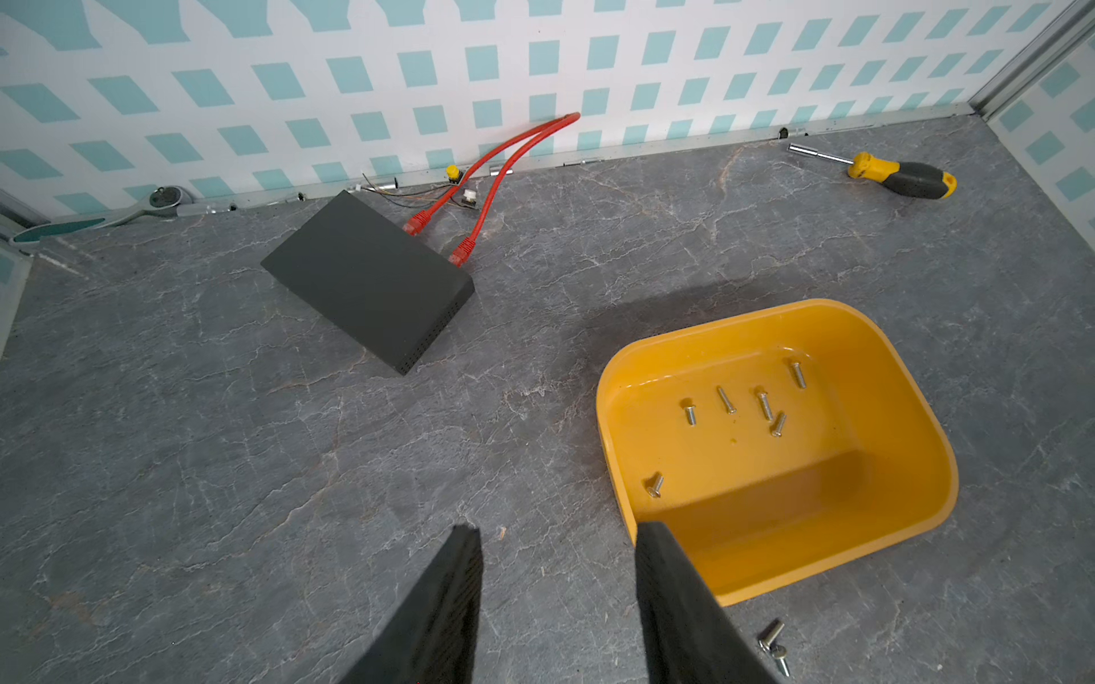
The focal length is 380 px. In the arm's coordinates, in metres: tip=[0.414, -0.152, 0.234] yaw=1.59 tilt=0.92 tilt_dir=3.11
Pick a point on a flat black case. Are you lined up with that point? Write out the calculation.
Flat black case: at (366, 280)
Spot straight below the gripper: (534, 536)
Gap right in the image ~ -0.150 m
Gap up in the image ~ 0.189 m
Image right, in the arm's axes = (cos(yaw), sin(yaw)) = (cos(1.59), sin(1.59)) = (-0.019, 1.000)
Image up, in the arm's axes = (-sin(yaw), cos(yaw)) = (-1.000, -0.019)
Move = gap right * image right + gap up * image up = -0.150 * (-0.019, 1.000) + 0.189 * (-1.000, -0.019) = (-0.186, -0.154) m
Goal = tip + move = (0.414, -0.152) + (-0.186, -0.154) = (0.228, -0.306) m
Distance to move = sqrt((-0.186)**2 + (-0.154)**2) = 0.241 m
Lined up (within 0.02 m)? 0.241 >= 0.02, so no
